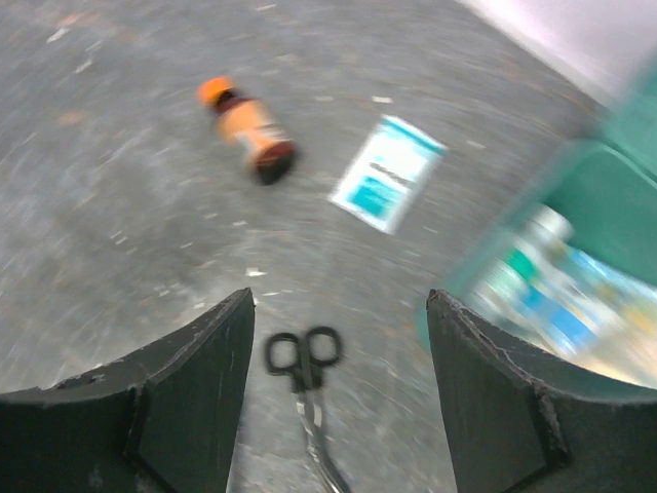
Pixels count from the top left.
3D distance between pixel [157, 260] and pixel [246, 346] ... 26.8 cm
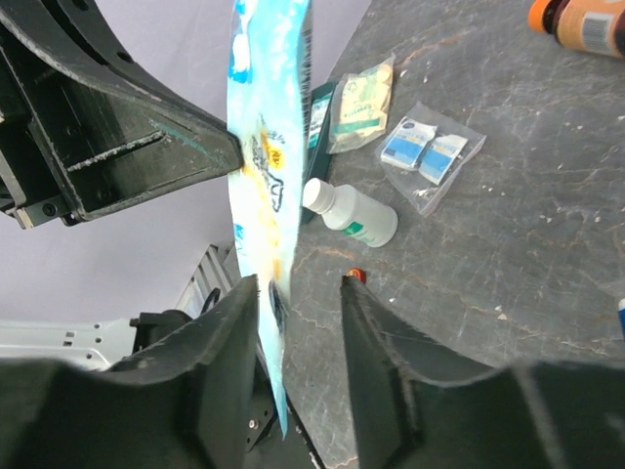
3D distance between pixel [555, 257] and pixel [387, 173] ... 21.4 cm
